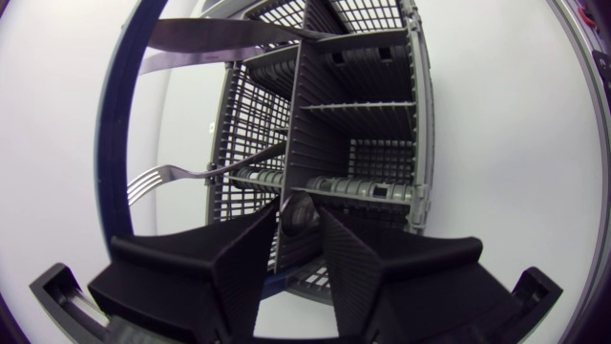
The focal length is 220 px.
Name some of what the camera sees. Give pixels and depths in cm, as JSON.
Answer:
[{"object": "fork", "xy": [153, 181], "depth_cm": 14.1}]

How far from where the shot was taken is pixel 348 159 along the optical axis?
21.0 cm

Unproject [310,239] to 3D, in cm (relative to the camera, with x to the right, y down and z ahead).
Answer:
(1.1, 6.2, 15.2)

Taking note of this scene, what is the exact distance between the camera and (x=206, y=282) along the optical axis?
37 mm

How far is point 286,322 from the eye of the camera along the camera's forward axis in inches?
9.43

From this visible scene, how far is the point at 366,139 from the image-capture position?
0.673 ft

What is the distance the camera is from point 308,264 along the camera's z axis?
142 millimetres

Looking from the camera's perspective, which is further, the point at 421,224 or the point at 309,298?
the point at 309,298

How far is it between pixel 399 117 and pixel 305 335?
0.962ft

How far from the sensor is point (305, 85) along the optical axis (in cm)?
13.6

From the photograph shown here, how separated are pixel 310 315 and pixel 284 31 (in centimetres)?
30.2

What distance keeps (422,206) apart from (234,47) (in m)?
0.123

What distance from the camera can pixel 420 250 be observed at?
4.1 centimetres

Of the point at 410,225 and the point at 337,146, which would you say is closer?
the point at 410,225

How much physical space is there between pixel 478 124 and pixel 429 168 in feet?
0.466

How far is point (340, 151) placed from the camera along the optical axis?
0.623 feet

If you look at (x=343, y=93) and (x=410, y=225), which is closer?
(x=410, y=225)

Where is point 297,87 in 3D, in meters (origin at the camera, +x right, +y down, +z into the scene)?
(0.001, -0.043, 0.131)
